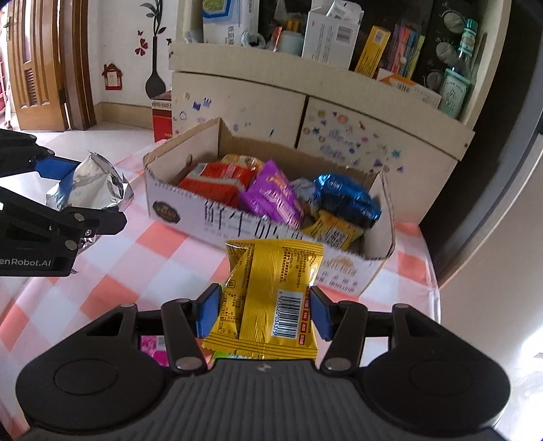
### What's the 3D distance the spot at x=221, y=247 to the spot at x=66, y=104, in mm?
about 1503mm

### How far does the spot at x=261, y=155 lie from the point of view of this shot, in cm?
about 41.0cm

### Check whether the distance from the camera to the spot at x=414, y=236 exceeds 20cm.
yes

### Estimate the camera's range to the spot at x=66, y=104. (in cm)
about 98.8cm

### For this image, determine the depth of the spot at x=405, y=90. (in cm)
about 30.1cm

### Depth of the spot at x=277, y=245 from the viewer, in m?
about 0.145m

